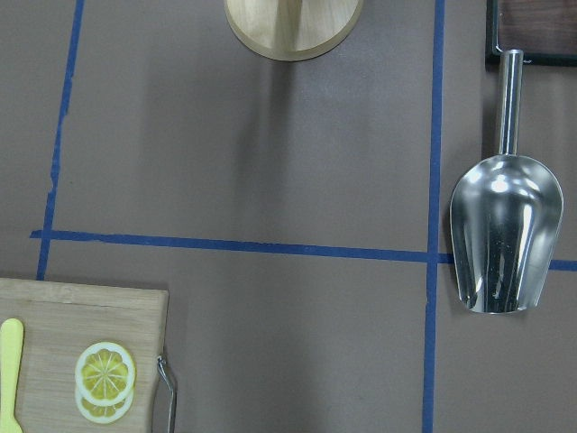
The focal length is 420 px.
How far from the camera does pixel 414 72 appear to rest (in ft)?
1.422

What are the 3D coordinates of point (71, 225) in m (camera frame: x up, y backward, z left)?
(-0.011, -0.442, 0.231)

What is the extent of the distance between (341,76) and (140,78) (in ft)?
0.717

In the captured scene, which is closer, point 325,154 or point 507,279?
point 507,279

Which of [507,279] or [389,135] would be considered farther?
[389,135]

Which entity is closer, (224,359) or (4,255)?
(224,359)

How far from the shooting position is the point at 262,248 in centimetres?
42.3

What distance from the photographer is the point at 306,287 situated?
416 mm

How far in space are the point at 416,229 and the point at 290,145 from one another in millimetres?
153

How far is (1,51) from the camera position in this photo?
474 millimetres

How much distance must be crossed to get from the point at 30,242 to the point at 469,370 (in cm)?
46.4

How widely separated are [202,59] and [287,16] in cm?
10.1

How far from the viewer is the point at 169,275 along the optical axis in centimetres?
42.7

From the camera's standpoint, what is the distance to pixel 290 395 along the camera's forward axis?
40.4 centimetres

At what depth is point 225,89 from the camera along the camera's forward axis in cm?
44.7

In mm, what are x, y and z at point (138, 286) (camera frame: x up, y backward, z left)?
(-73, -428, 155)

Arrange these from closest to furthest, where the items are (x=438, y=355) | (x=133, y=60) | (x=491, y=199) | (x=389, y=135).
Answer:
(x=491, y=199) < (x=438, y=355) < (x=389, y=135) < (x=133, y=60)

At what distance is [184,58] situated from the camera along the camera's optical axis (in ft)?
1.494

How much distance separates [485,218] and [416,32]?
20.9 centimetres

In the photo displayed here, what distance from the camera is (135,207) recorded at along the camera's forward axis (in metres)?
0.439

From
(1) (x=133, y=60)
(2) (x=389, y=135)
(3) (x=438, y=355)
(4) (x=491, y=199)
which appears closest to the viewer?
(4) (x=491, y=199)

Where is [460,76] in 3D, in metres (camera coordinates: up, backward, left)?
(0.143, -0.429, -0.176)

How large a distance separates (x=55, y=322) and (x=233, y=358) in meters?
0.180
